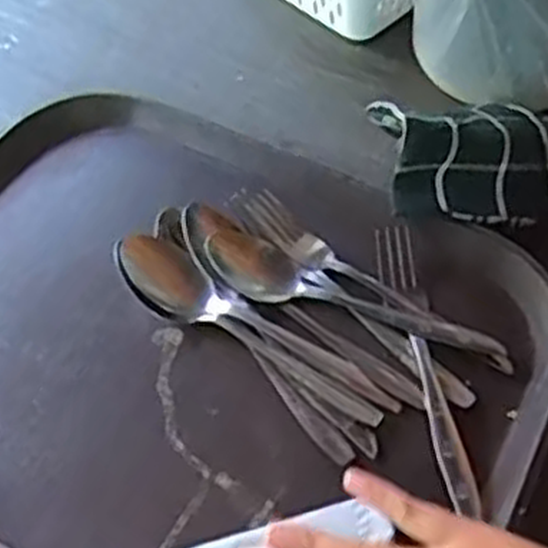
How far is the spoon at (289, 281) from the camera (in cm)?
48.3
